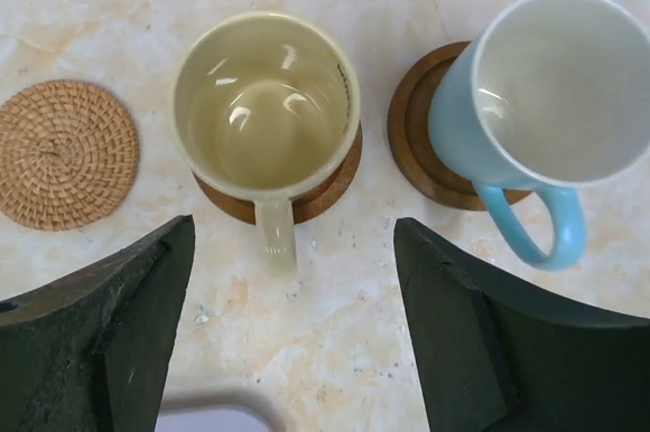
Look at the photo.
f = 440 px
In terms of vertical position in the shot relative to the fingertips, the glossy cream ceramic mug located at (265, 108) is further up.
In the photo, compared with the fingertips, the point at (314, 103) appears higher.
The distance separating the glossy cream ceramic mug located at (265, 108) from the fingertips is 139 millimeters.
